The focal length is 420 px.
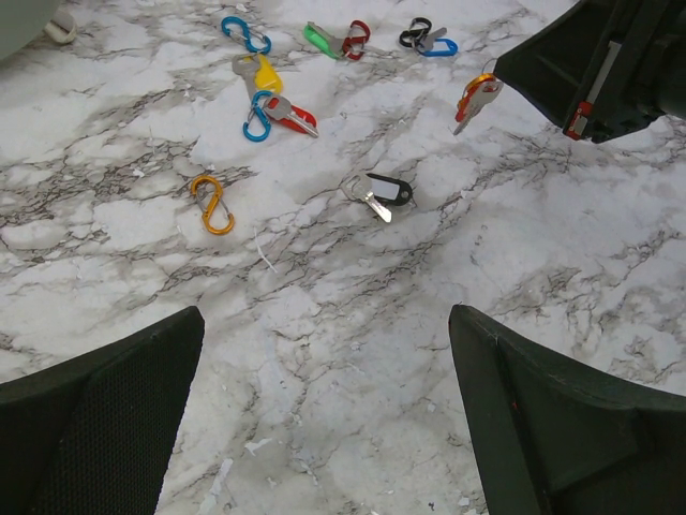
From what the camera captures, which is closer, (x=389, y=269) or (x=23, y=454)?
(x=23, y=454)

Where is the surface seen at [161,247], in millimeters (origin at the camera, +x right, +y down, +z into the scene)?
(-139, -12, 312)

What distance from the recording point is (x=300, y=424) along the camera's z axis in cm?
29.3

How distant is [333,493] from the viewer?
28.3cm

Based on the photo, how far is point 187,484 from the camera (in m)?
0.27

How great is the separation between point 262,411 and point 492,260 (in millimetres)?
231

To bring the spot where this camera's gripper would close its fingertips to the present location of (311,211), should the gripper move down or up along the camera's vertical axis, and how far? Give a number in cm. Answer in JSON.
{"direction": "up", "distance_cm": 6.1}

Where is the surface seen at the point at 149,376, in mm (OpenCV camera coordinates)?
(-50, 29, 107)

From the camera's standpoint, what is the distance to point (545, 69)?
249mm

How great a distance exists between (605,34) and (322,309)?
0.782 feet

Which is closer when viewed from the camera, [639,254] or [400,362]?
[400,362]

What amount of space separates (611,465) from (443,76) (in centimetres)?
44.1

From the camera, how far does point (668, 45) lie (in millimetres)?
180

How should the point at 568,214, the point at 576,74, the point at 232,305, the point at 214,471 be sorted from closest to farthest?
1. the point at 576,74
2. the point at 214,471
3. the point at 232,305
4. the point at 568,214

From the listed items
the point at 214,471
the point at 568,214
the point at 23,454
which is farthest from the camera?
the point at 568,214

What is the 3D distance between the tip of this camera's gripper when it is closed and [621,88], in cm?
17.4

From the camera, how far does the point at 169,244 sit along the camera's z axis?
0.32 metres

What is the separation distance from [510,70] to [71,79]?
0.34 m

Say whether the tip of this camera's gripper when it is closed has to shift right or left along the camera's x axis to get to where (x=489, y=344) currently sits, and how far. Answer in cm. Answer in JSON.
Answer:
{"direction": "right", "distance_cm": 4.5}

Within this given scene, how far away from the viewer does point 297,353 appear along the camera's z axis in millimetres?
309

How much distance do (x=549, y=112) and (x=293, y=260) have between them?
0.664 ft

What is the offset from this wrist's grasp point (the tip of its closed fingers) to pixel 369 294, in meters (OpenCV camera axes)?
(0.025, 0.006, 0.188)

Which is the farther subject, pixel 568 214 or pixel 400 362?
pixel 568 214

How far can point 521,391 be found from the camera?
0.09 meters

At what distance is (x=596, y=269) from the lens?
1.299 feet

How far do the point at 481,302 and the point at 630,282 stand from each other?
16.5 cm

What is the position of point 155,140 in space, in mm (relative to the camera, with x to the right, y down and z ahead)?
(-156, -100, 340)
